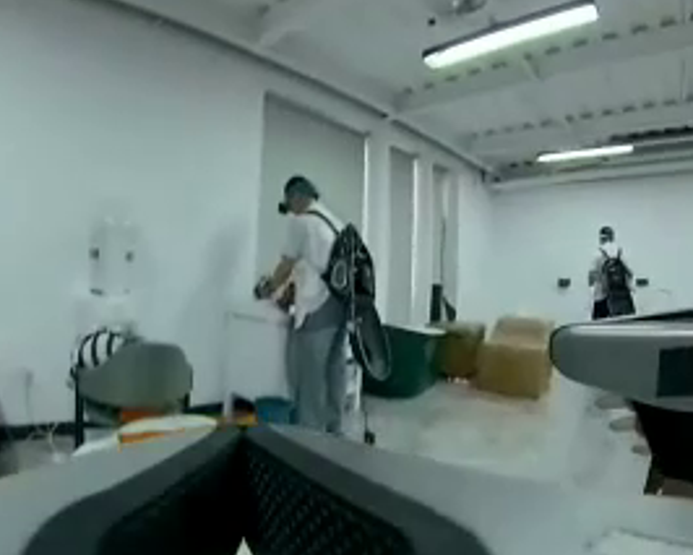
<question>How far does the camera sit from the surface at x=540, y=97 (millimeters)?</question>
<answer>3663 mm from the camera.</answer>
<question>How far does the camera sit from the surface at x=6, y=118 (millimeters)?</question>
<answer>1409 mm from the camera.</answer>
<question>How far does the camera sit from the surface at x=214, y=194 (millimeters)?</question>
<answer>2457 mm from the camera.</answer>
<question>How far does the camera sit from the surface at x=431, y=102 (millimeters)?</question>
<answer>3586 mm from the camera.</answer>
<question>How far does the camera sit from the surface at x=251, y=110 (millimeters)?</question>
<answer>2648 mm from the camera.</answer>
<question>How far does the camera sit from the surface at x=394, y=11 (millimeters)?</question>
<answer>2408 mm from the camera.</answer>
